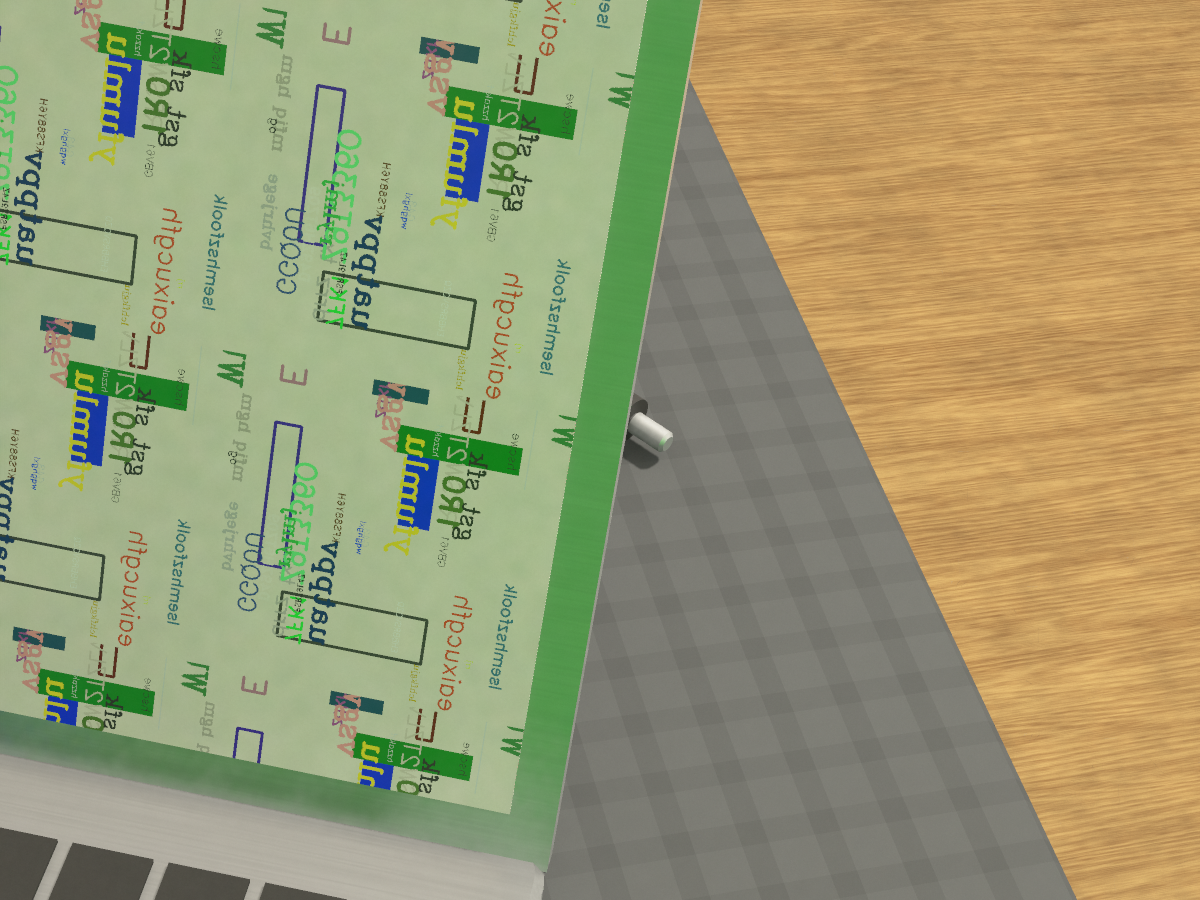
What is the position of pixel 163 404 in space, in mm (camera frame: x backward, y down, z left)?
(-419, -8, 81)

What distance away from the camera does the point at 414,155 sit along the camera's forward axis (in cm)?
40.0

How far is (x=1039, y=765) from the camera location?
1.641 meters

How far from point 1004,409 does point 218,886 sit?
154.3 centimetres

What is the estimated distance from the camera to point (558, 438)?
0.412m

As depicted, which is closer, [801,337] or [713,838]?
[713,838]

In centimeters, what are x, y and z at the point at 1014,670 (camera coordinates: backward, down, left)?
(-170.3, 16.7, -31.3)

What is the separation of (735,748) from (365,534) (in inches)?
4.09

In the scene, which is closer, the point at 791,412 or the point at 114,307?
the point at 114,307

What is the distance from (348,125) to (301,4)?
22 millimetres

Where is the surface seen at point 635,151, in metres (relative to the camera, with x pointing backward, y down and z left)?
(-0.395, -0.052, -0.006)

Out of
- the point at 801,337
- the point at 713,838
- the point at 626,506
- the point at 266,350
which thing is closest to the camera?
the point at 266,350

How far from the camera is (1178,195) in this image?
2146mm

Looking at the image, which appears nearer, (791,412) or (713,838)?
(713,838)

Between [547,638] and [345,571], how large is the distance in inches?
1.58

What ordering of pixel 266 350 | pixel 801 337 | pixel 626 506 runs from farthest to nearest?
pixel 801 337 → pixel 626 506 → pixel 266 350

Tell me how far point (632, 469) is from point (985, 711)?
102 mm

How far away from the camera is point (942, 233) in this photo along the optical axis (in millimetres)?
2071

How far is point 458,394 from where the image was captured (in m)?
0.412

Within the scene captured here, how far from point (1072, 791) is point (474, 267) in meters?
1.305

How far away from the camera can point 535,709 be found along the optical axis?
42.9 cm

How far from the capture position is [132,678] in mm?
437

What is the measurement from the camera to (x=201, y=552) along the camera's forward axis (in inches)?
16.82
